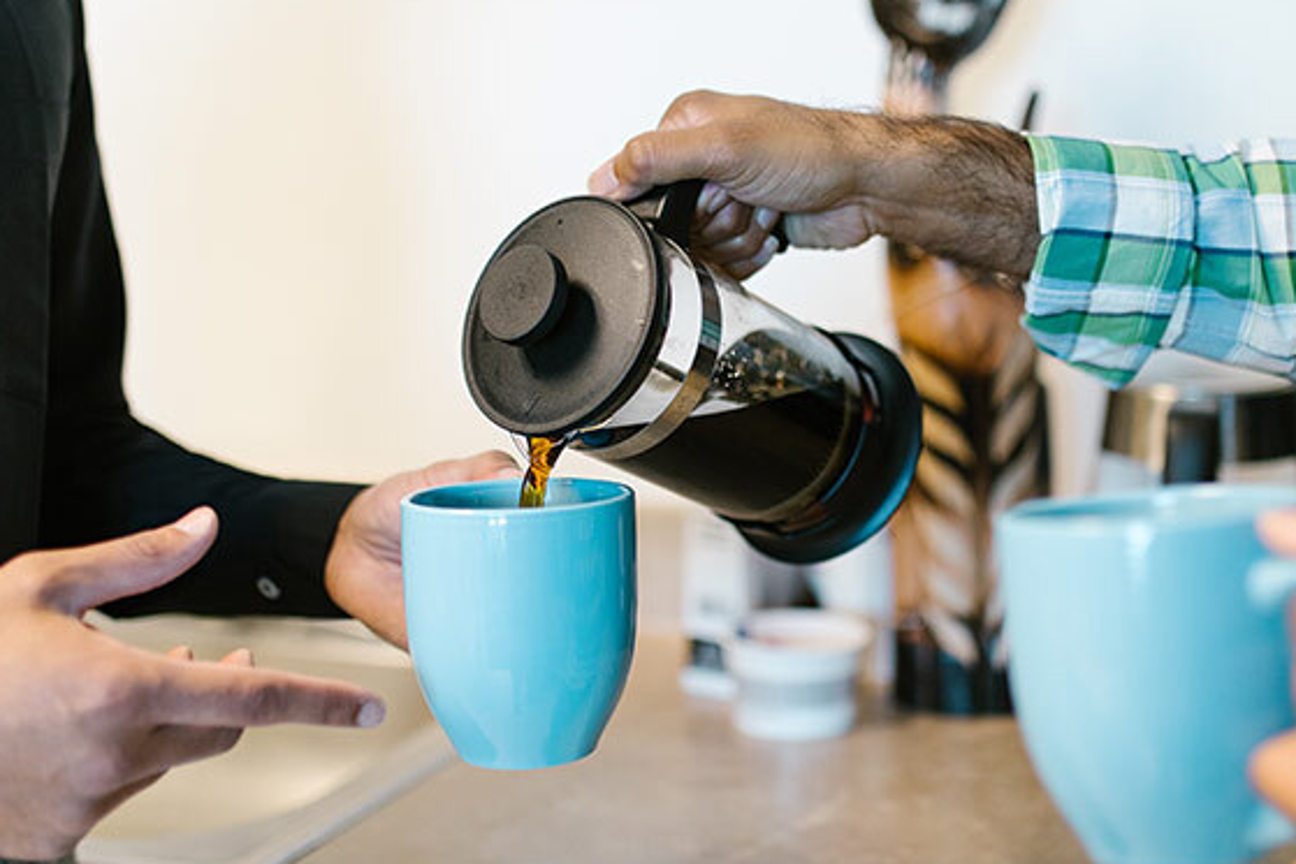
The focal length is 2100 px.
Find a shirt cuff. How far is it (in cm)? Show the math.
Pixel: (1109, 251)
Endpoints: (1104, 378), (1111, 144)
Span in the image = sqrt((1111 - 1104)^2 + (378 - 144)^2) = 234 px
Real span: about 11.5 cm
Depth = focal length * real span / span in the image = 2100 * 11.5 / 234 = 103.2 cm
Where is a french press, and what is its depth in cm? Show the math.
Pixel: (689, 378)
Endpoints: (485, 267), (903, 494)
Span in the image = sqrt((903 - 485)^2 + (494 - 267)^2) = 476 px
Real span: about 19.5 cm
Depth = focal length * real span / span in the image = 2100 * 19.5 / 476 = 86.0 cm
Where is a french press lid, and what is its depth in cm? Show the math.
Pixel: (564, 318)
Endpoints: (508, 429), (622, 207)
Span in the image = sqrt((622 - 508)^2 + (429 - 207)^2) = 250 px
Real span: about 9.8 cm
Depth = focal length * real span / span in the image = 2100 * 9.8 / 250 = 82.3 cm
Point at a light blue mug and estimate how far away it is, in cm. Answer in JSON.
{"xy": [1155, 665], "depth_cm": 62.5}
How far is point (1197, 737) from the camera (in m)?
0.63
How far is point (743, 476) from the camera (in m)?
0.91
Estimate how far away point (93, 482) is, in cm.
110.3
